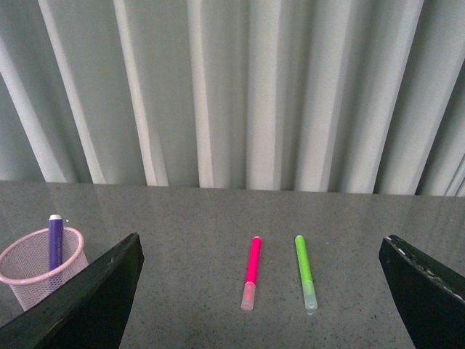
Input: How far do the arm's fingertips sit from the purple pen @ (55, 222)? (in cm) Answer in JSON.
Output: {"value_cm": 34.7}
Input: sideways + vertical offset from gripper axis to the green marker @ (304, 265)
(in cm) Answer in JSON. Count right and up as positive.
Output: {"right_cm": 9.8, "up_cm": -26.0}
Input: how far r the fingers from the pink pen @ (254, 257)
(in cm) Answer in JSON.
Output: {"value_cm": 36.3}
